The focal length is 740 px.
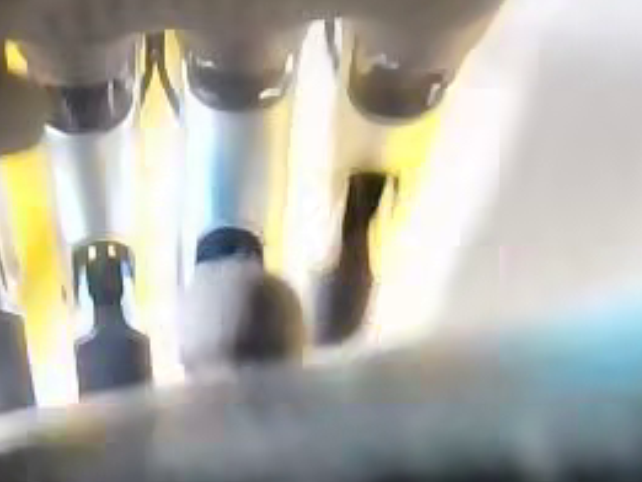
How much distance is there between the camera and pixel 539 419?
0.084m

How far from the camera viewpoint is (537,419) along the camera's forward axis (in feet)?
0.275

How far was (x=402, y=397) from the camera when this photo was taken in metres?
0.079

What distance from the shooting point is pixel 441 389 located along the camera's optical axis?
0.079 m

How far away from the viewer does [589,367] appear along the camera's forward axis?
0.080 meters

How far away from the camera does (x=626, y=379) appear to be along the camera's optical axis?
0.081 meters

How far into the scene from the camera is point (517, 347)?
7.9 centimetres

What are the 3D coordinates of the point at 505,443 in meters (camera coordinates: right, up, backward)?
(0.020, -0.022, -0.085)

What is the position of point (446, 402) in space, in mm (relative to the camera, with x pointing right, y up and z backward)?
(13, -17, -80)

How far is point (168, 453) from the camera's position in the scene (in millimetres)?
74

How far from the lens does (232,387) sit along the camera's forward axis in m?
0.075

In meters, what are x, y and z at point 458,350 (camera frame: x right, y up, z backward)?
(0.014, -0.011, -0.079)
